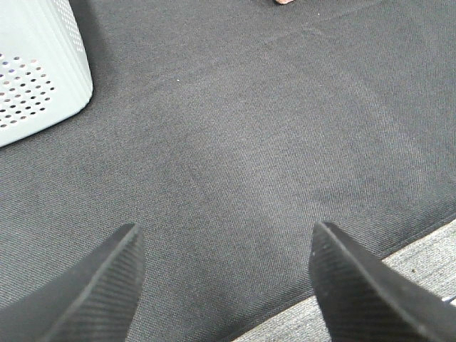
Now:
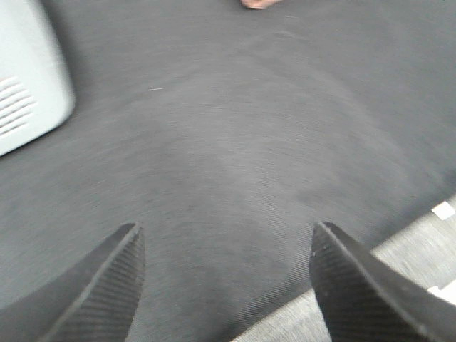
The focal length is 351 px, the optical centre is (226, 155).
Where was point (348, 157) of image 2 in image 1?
[369, 159]
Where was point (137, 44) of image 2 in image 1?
[161, 34]
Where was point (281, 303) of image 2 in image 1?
[293, 302]
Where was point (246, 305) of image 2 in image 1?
[259, 301]
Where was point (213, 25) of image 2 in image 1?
[238, 18]
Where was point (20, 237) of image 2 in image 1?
[39, 218]
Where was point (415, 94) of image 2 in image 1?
[442, 99]
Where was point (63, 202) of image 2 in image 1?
[82, 187]
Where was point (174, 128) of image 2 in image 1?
[194, 120]
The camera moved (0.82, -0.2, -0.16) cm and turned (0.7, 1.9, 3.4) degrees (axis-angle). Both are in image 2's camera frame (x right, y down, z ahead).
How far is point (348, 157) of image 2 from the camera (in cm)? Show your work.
Same point in image 1: (369, 159)
Lens distortion: small
With the camera's turn undone = (369, 159) rotated by (-0.7, -1.9, -3.4) degrees = (356, 155)
Shift in x = 356 - 348 = 8 px, too small to triangulate
Depth by eye ≈ 38.6 cm
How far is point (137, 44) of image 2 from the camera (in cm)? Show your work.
Same point in image 1: (161, 34)
Lens distortion: small
With the camera's turn undone = (161, 34) rotated by (-0.7, -1.9, -3.4) degrees = (142, 42)
Shift in x = 142 - 137 = 5 px, too small to triangulate
Depth by eye ≈ 47.6 cm
